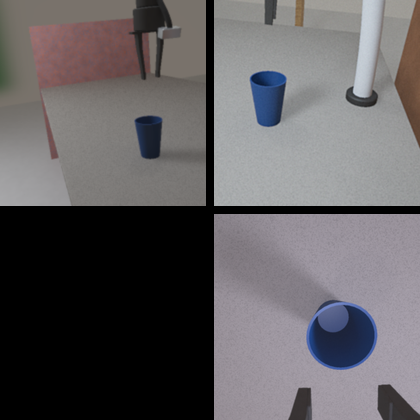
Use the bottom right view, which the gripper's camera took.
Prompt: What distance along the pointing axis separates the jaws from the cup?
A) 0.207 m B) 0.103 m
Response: A

